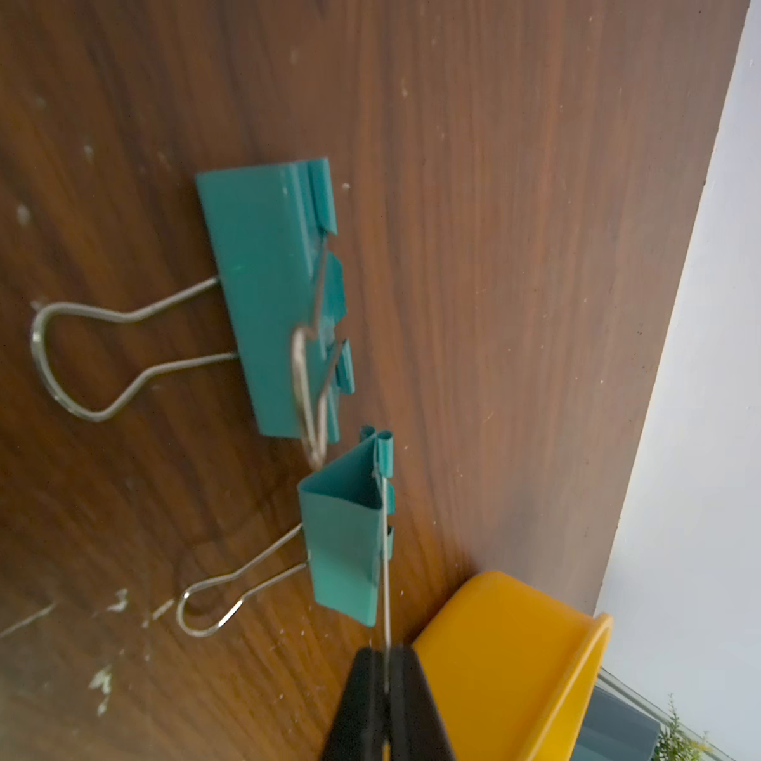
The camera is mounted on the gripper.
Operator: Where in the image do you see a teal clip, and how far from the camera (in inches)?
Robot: [343, 541], 4.3 inches
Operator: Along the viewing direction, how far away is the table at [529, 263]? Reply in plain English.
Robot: It's about 7.2 inches away.
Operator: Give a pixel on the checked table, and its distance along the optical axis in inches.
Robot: I can't tell, because I don't see any checked table.
